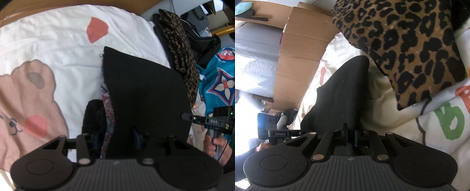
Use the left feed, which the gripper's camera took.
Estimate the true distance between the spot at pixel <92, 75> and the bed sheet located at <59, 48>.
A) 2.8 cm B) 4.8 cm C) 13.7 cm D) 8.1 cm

D

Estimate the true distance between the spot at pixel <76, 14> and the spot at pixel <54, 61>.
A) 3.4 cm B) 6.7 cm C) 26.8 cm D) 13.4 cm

D

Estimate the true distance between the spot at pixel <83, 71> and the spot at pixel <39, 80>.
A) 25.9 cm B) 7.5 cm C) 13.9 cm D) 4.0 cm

B

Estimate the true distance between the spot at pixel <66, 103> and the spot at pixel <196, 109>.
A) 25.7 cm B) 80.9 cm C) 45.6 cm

C

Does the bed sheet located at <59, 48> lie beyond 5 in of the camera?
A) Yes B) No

A

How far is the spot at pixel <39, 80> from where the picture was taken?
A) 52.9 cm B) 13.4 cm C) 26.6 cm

B

